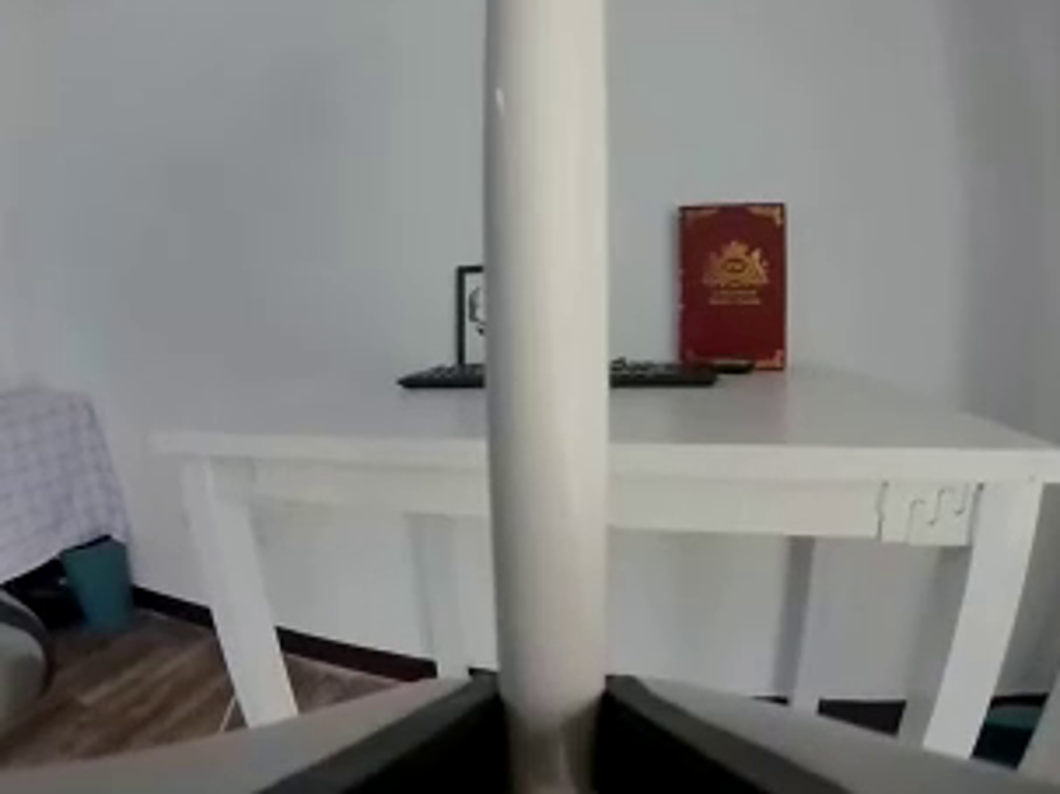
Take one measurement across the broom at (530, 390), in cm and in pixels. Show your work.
Physical size: about 2.1 cm
Endpoints: (488, 390), (606, 390)
Apparent size = 606 - 488 = 118 px
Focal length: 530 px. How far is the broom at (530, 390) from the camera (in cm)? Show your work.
Distance = focal length * physical size / apparent size = 530 * 2.1 / 118 = 9.4 cm
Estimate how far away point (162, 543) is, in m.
1.35
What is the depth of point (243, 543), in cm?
52.9
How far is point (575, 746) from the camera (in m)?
0.10
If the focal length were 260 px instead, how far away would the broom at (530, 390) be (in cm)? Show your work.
Distance = focal length * physical size / apparent size = 260 * 2.1 / 118 = 4.6 cm
